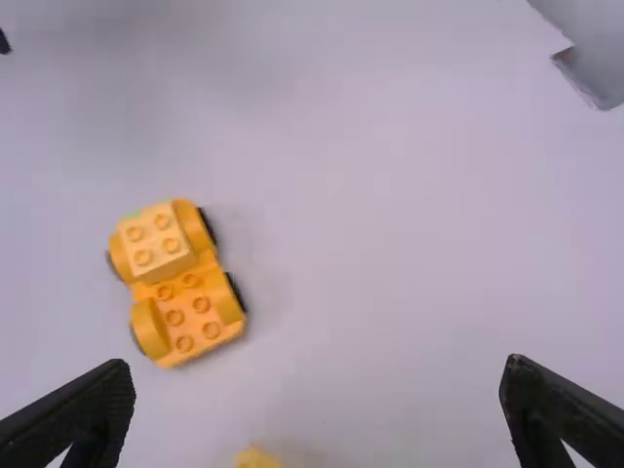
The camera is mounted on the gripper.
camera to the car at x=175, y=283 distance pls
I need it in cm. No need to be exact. 22 centimeters
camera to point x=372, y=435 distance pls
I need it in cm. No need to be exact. 21 centimeters
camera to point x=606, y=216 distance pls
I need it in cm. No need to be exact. 26 centimeters
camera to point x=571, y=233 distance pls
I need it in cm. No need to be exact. 26 centimeters
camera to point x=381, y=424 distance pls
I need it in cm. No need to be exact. 21 centimeters
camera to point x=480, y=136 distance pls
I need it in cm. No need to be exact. 29 centimeters
